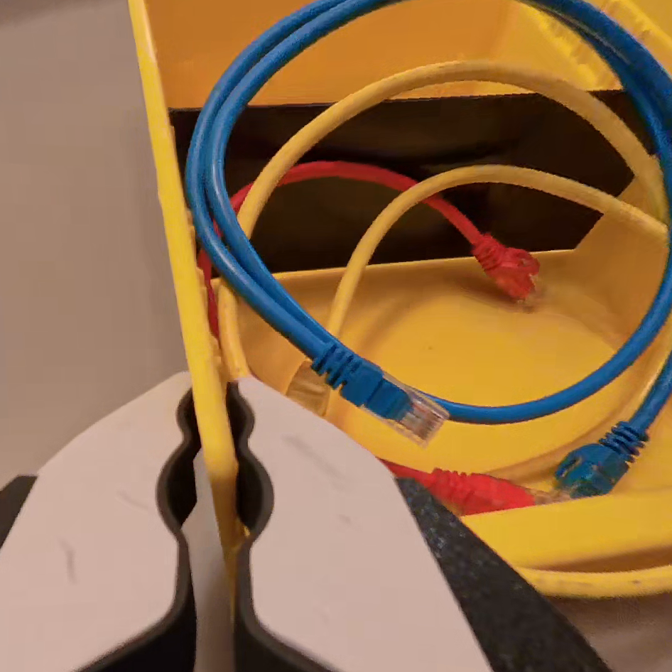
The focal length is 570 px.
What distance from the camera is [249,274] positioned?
15.3cm

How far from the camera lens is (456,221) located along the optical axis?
0.253 meters

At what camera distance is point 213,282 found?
0.220 meters

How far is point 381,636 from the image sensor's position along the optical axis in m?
0.067

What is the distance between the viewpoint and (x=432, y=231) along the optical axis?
0.265m

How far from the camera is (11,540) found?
70mm
